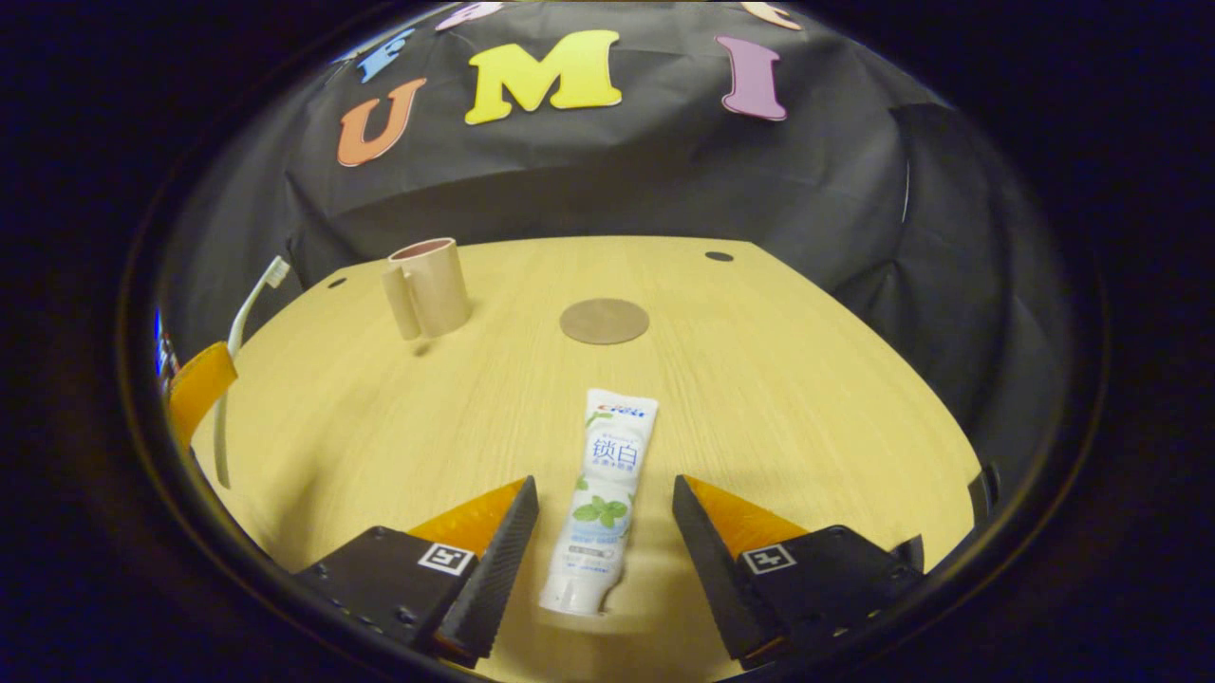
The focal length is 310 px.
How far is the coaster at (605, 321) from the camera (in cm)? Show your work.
Physical size ≈ 8.7 cm
Opposite edges: (559, 321), (649, 321)
Size in pixels = 649 - 559 = 90 px
Depth = focal length · physical size / size in pixels = 310 · 8.7 / 90 = 30.0 cm
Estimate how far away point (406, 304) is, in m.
0.222
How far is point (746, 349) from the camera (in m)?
0.251
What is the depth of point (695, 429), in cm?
17.7
